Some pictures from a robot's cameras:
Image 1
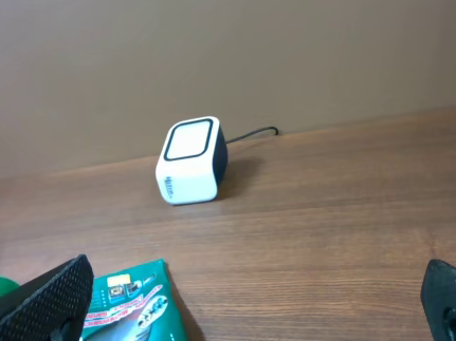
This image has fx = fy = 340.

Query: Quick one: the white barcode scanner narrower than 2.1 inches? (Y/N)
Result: N.
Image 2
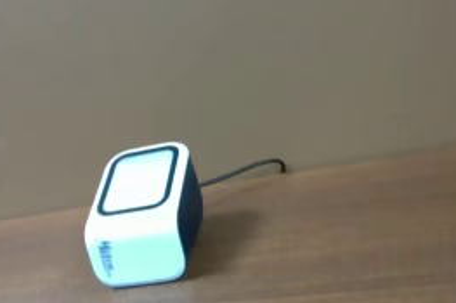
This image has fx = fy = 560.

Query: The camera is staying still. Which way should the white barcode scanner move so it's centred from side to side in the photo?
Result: Right.
